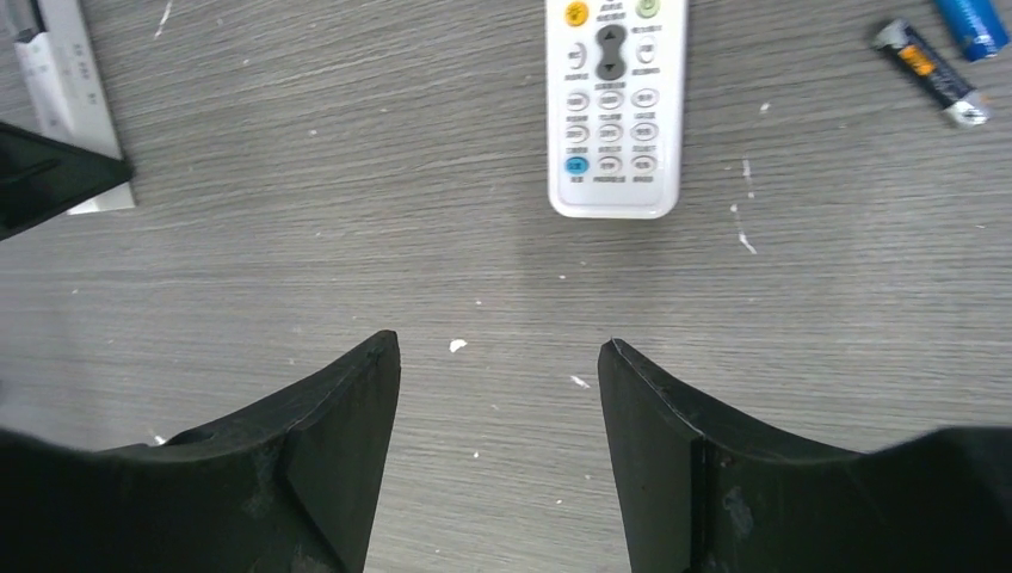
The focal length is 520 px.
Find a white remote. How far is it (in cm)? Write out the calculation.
Position in the image: (616, 41)
Edge pixels: (548, 109), (682, 109)
Size in the image = 682 - 548 = 134 px
Physical size ≈ 4.8 cm
Distance = focal length * physical size / size in the image = 520 * 4.8 / 134 = 18.6 cm
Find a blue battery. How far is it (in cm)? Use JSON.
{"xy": [975, 26], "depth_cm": 15.6}
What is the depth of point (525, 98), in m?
0.220
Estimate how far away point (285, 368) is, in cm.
31.6
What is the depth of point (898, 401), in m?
0.197
